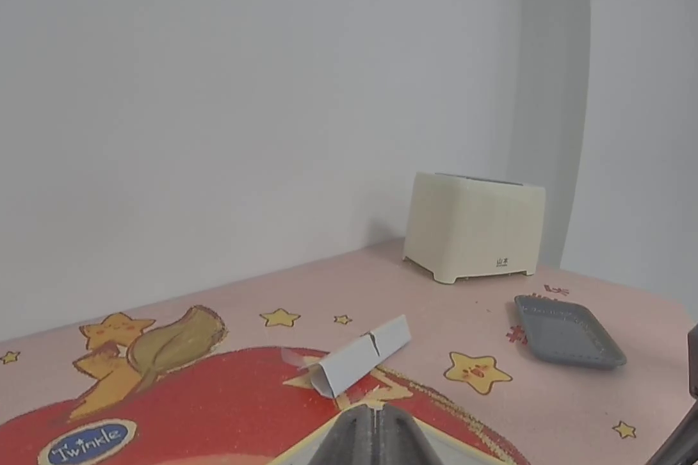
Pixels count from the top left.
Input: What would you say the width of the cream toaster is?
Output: 151 millimeters
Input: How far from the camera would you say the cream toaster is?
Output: 487 millimeters
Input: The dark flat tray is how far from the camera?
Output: 315 millimeters
